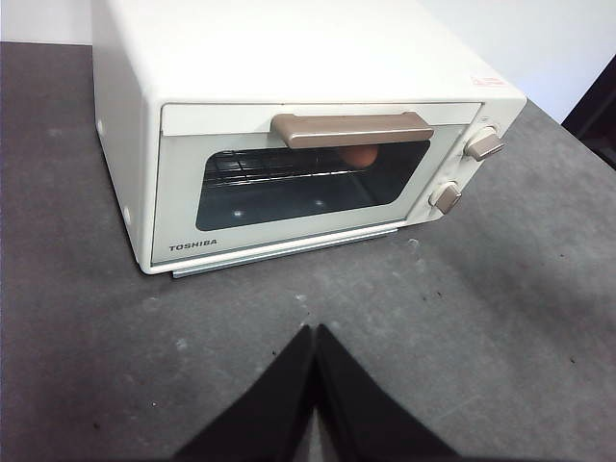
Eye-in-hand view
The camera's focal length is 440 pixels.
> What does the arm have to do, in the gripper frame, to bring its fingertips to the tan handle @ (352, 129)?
right by 2.6 cm, up by 3.0 cm and forward by 21.7 cm
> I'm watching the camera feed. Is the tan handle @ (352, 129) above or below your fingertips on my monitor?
above
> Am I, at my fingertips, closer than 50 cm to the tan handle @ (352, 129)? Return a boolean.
true
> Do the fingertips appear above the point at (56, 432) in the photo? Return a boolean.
true
